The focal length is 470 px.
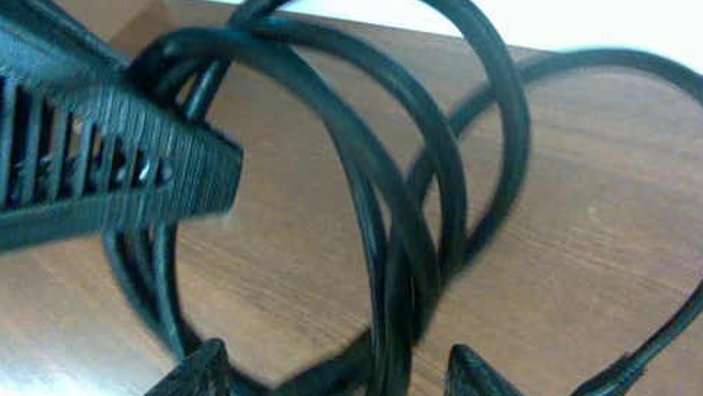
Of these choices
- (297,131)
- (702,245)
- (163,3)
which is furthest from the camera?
(163,3)

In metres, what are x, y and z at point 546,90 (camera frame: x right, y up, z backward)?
(0.215, 0.118, -0.524)

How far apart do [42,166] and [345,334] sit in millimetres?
361

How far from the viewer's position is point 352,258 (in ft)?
1.557

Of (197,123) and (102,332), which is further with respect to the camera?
(102,332)

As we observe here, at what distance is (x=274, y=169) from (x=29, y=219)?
486 mm

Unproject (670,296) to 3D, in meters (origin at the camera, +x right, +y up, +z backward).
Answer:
(0.249, -0.077, -0.371)

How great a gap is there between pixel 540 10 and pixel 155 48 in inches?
20.81

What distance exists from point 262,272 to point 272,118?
0.233m

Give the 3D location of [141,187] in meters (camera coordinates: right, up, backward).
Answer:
(-0.047, 0.002, -0.105)

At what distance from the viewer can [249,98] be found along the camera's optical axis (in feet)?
2.225

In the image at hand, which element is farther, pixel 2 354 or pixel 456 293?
pixel 2 354

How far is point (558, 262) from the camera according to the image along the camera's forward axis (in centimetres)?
41.2

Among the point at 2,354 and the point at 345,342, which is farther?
the point at 2,354

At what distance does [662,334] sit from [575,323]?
58mm

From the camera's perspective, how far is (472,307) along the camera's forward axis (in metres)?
0.412

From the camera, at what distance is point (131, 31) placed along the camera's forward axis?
915 mm

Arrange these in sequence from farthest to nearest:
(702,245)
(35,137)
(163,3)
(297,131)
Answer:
(163,3)
(297,131)
(702,245)
(35,137)

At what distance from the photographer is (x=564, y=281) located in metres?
0.402

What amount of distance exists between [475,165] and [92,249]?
1.574 ft

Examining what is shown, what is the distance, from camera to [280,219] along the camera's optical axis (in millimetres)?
531

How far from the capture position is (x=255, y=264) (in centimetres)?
50.6

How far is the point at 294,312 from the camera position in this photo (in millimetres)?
459
